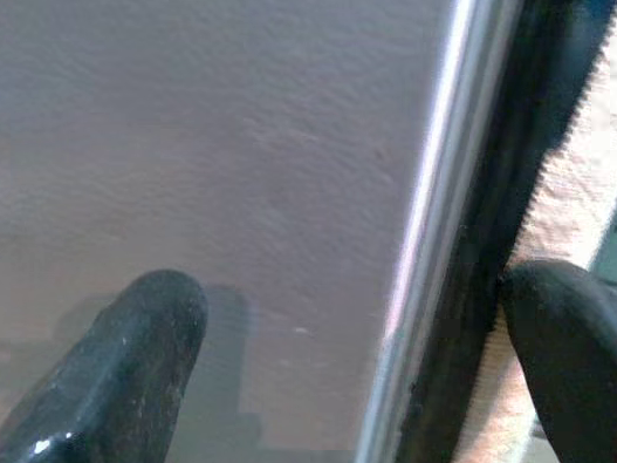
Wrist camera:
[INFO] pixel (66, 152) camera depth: 11.0 cm.
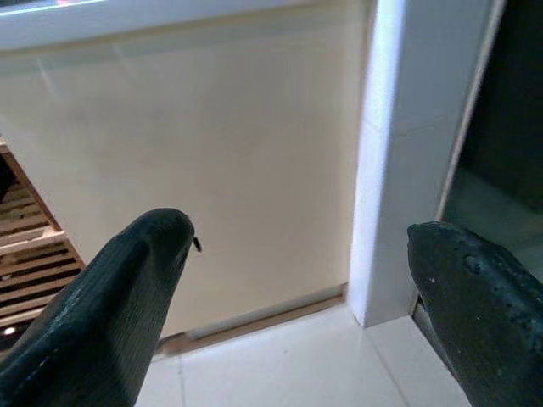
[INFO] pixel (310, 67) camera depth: 51.7 cm.
